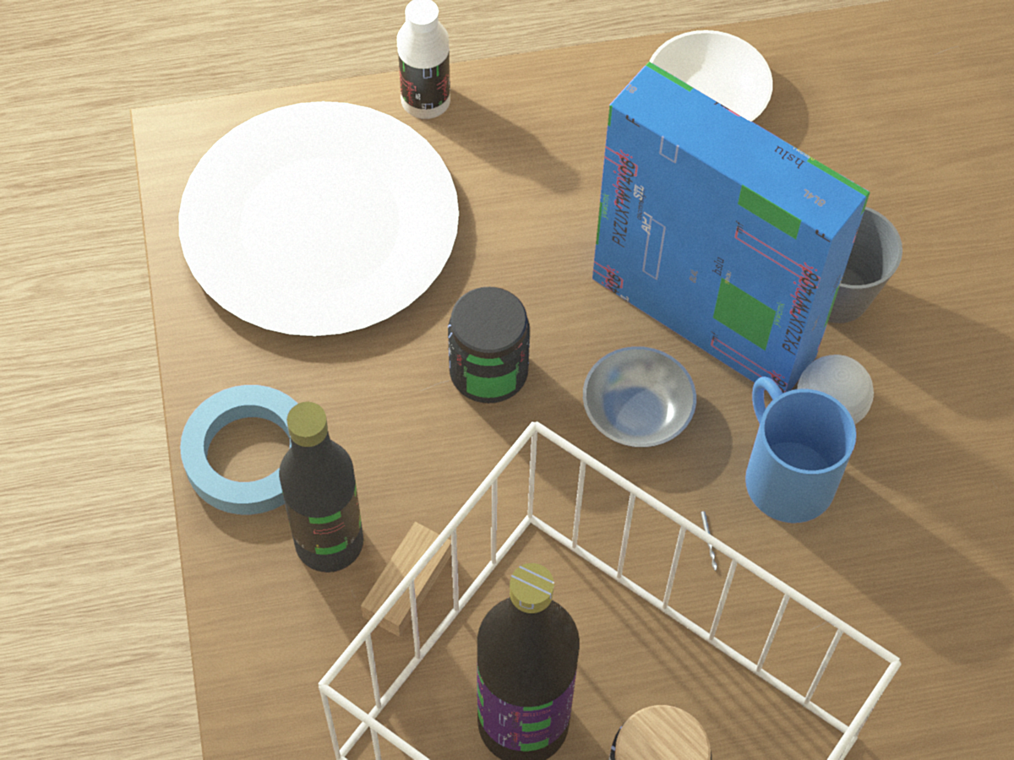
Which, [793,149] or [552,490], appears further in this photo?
[552,490]

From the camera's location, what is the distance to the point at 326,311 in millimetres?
1689

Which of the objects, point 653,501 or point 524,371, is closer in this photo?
point 653,501

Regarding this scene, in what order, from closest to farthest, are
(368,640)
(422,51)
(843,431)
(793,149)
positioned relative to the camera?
(368,640)
(793,149)
(843,431)
(422,51)

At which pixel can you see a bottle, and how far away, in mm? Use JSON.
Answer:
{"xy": [319, 493], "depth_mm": 1449}

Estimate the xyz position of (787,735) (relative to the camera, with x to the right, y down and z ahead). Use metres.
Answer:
(0.231, 0.293, 1.515)

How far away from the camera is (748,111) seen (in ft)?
5.91

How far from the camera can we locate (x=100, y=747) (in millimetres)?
2356

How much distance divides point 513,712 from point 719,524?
0.31 m

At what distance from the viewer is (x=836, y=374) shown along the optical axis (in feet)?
5.25

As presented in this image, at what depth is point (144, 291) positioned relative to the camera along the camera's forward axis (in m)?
2.68

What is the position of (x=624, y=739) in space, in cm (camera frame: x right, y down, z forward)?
(8.8, 26.9, 137.6)

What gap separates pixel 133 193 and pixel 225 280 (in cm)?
111.8

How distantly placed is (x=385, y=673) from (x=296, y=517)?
158 mm

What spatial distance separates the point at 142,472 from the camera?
254.2 centimetres

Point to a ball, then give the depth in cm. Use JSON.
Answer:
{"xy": [841, 382], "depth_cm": 159.8}

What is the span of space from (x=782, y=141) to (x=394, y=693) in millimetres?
552

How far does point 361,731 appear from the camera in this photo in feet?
4.94

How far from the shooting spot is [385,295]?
169.5cm
